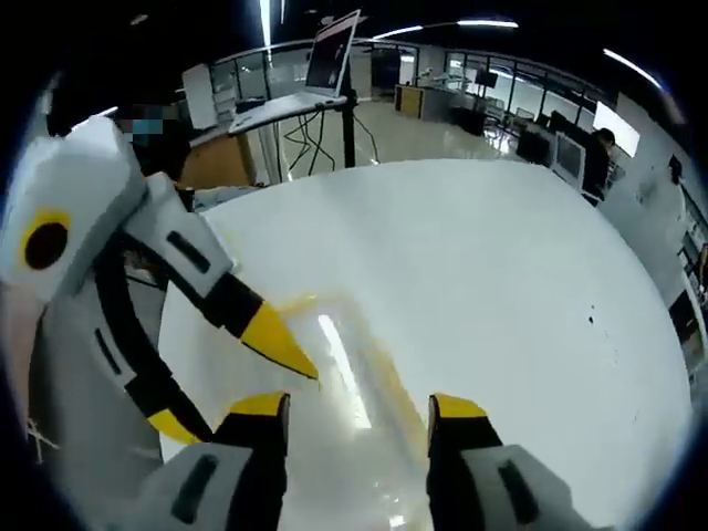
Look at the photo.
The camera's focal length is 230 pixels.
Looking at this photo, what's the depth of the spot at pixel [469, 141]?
Roughly 2803 millimeters.
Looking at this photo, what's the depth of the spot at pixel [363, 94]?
Roughly 4179 millimeters.
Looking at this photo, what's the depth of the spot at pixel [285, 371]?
Roughly 206 millimeters.
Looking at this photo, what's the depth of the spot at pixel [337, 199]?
Roughly 384 millimeters.
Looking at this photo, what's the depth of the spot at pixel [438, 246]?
Roughly 306 millimeters.
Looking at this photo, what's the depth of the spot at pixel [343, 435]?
Roughly 168 millimeters.
